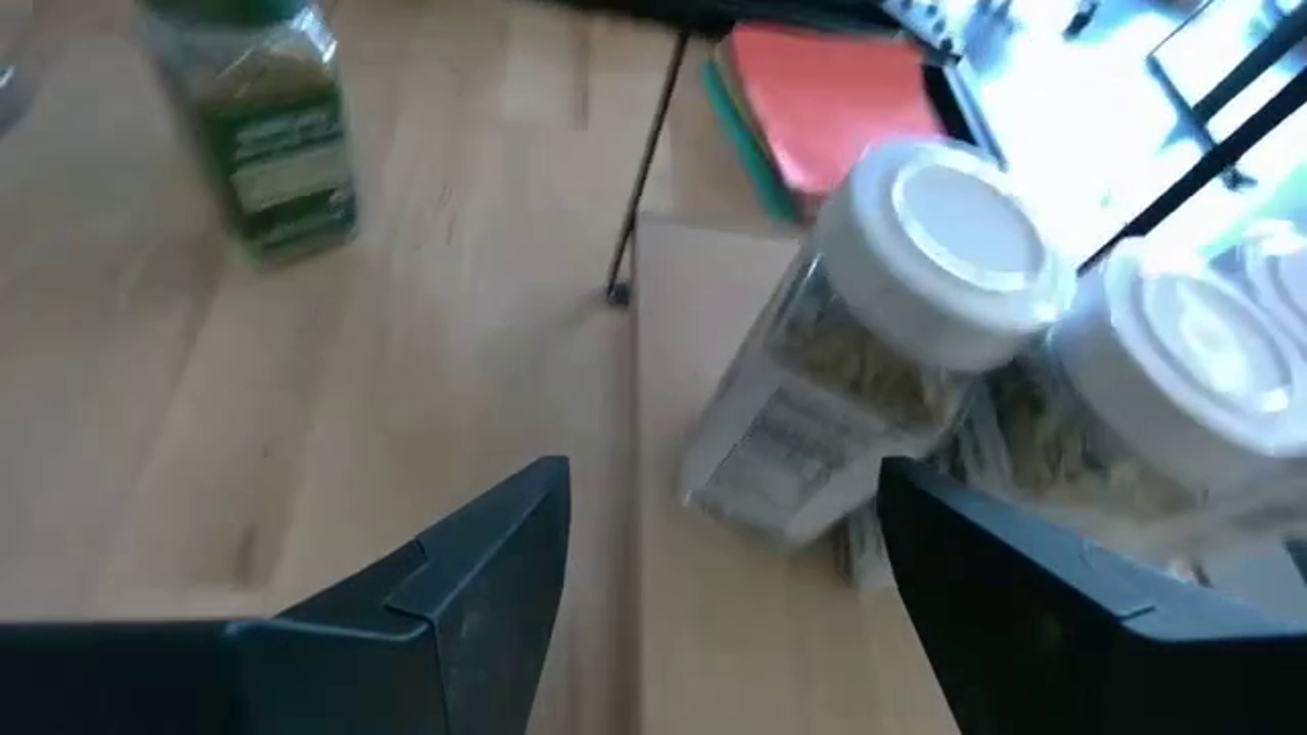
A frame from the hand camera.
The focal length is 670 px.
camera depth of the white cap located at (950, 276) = 11 cm
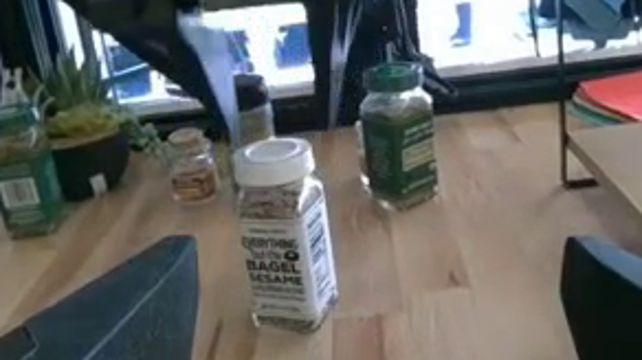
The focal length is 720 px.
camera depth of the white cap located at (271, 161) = 39 cm
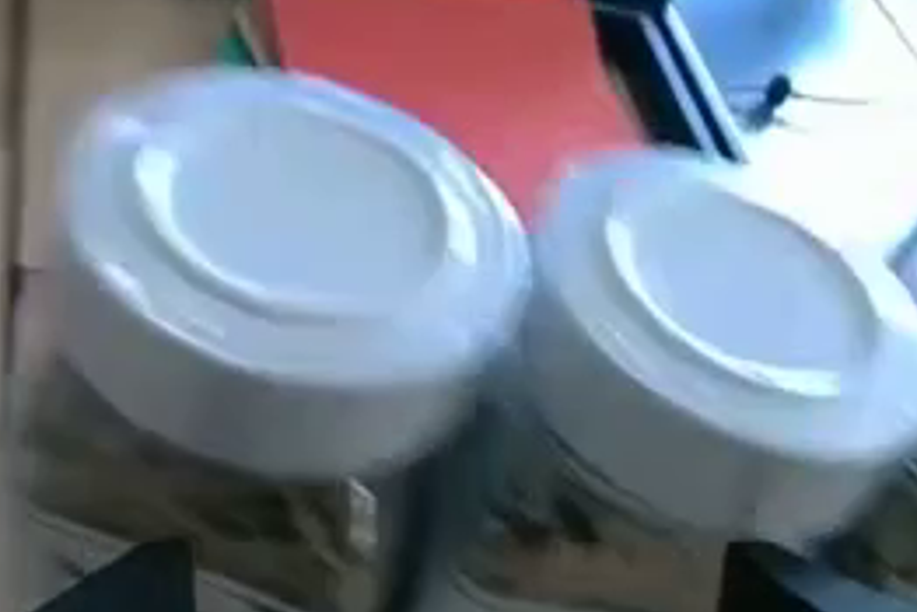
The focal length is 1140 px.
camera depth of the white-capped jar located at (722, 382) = 11 cm
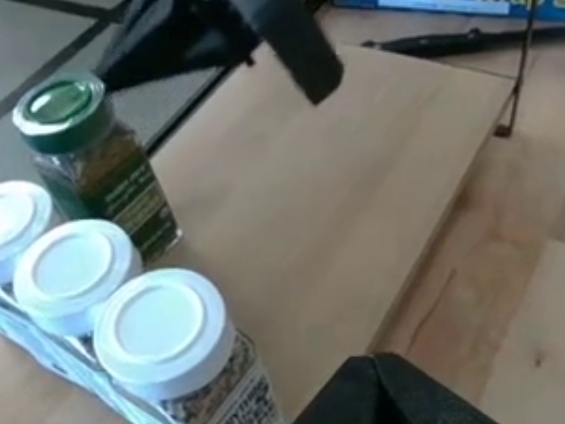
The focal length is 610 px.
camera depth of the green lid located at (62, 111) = 28 cm
